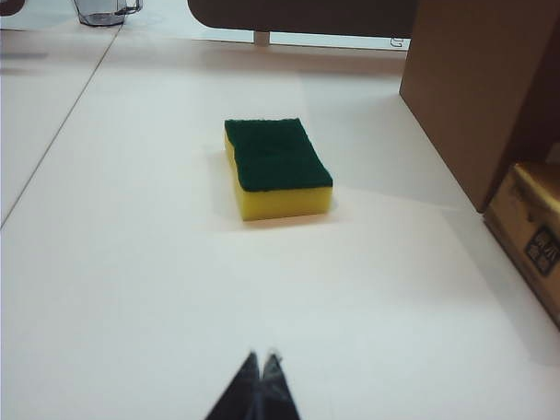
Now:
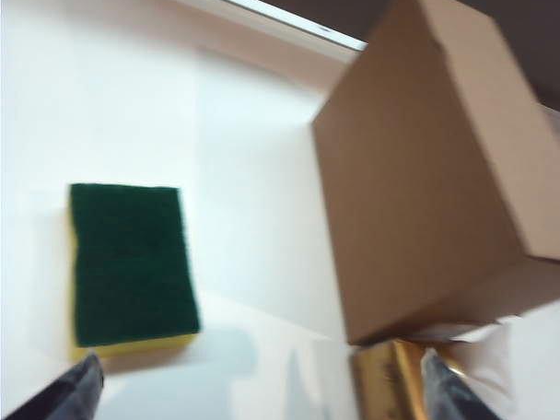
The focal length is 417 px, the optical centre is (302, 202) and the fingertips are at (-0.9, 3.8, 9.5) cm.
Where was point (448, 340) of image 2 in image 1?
out of view
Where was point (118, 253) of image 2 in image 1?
[263, 150]
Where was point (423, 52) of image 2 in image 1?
out of view
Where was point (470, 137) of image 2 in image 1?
out of view
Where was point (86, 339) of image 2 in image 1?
[249, 187]
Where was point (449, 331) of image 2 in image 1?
out of view
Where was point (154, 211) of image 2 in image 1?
[284, 131]
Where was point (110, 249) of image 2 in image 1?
[257, 148]
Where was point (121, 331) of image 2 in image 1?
[273, 184]
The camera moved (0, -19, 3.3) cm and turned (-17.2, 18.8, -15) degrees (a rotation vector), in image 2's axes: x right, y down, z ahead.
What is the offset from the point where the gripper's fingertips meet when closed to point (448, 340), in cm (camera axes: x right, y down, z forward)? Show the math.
Same point in image 1: out of view, so can't triangulate
Estimated depth ≈ 30.9 cm
Right of the camera ≈ 10.7 cm
Down from the camera ≈ 10.1 cm
From the fingertips = (right, down, depth) − fingertips = (10.7, 10.1, 30.9) − (-0.9, 3.8, 9.5) = (11.6, 6.3, 21.4) cm
Would closing now pinch that exact spot? no
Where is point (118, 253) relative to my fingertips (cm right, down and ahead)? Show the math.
Same point in image 1: (263, 150)
Lens distortion: small
With the camera's turn undone = (263, 150) rotated by (17.2, -18.8, 15) degrees = (141, -28)
Disparity in y = -28 − 253 = -281 px
Pixels from centre = -28 − 202 = -230 px
Depth = (focal length × move down − pixels from centre × move ahead) ÷ disparity = (417 × (-19) − (-230) × 3.3) ÷ (-281) = (-7923 − (-759)) ÷ (-281) = -7164 ÷ (-281) = 25.5 cm
Right of the camera = (x − centre x) × depth ÷ focal length = (118 − 302) × 25.5 ÷ 417 = -11.3 cm
Down from the camera = (y − centre y) × depth ÷ focal length = (253 − 202) × 25.5 ÷ 417 = 3.1 cm
From the fingertips = (right, down, depth) − fingertips = (-11.3, 3.1, 25.5) − (-0.9, 3.8, 9.5) = (-10.4, -0.7, 16.0) cm
Would closing now pinch that exact spot? no
